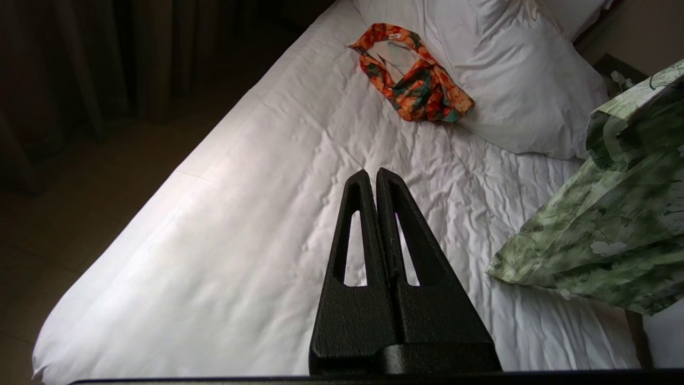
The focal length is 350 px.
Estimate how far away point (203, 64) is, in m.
1.525
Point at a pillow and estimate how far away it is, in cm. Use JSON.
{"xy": [513, 70], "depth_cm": 106.4}
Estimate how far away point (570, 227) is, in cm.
56.4
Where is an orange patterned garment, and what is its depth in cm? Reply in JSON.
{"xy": [416, 85], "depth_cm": 105.3}
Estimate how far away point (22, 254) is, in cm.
98.4
